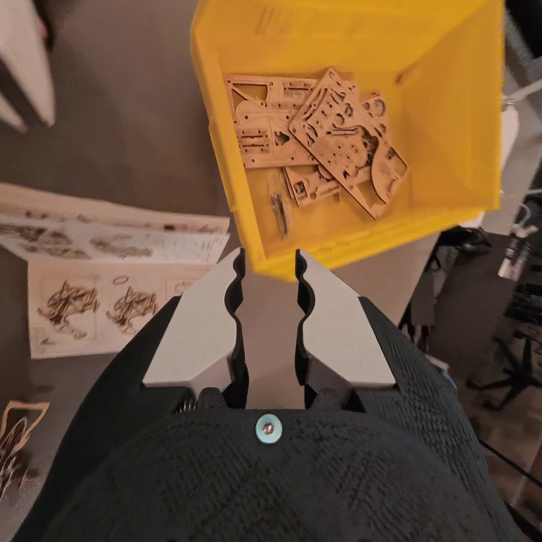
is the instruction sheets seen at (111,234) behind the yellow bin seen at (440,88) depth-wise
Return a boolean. False
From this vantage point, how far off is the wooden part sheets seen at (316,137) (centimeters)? About 26.4 centimeters
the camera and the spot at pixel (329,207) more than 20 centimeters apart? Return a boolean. True
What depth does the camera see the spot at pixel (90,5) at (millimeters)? About 193 millimeters
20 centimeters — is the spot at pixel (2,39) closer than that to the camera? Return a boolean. True
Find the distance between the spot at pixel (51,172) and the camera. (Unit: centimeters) About 19.9 centimeters
